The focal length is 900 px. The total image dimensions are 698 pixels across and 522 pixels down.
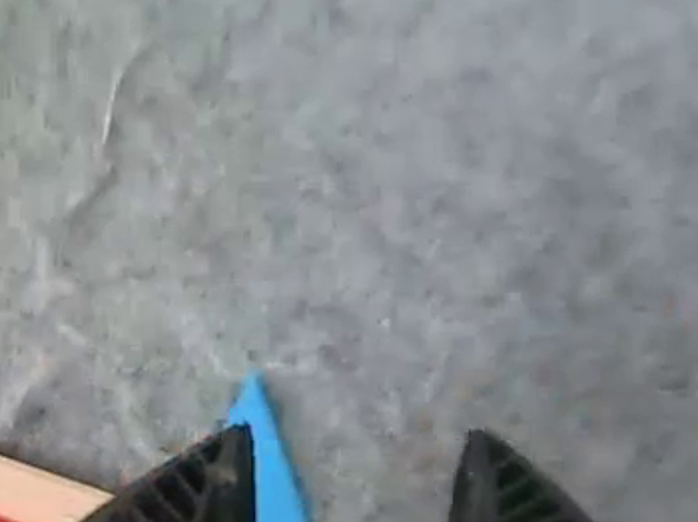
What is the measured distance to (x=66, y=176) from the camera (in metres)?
0.199

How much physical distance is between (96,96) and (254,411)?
8.0 cm

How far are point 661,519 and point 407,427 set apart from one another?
65 mm

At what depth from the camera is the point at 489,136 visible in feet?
0.743

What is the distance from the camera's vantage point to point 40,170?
0.198 m

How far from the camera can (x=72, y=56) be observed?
206 mm

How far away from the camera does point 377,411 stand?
204mm

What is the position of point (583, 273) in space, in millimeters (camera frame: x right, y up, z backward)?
(57, -3, -224)

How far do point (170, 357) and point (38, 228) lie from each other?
0.132 feet

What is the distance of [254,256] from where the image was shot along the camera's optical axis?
205 mm

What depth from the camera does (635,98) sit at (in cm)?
23.8

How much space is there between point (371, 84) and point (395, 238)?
38mm

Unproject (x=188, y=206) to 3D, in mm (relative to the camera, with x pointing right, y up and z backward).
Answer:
(-36, 12, -204)

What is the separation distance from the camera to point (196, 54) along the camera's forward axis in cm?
21.3

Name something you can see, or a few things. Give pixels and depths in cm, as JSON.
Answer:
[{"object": "small light blue triangle", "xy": [270, 477], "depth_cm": 19.0}]
